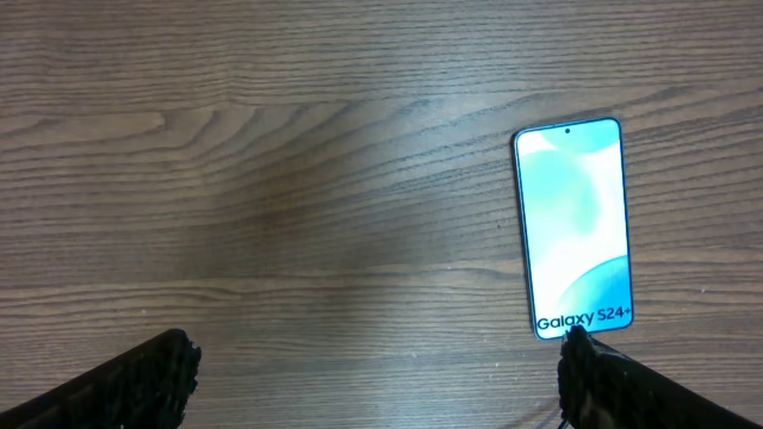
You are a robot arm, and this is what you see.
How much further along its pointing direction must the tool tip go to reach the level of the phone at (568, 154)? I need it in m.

0.192 meters

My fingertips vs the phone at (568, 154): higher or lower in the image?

lower

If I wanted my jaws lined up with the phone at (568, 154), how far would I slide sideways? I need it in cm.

13.1 centimeters to the right

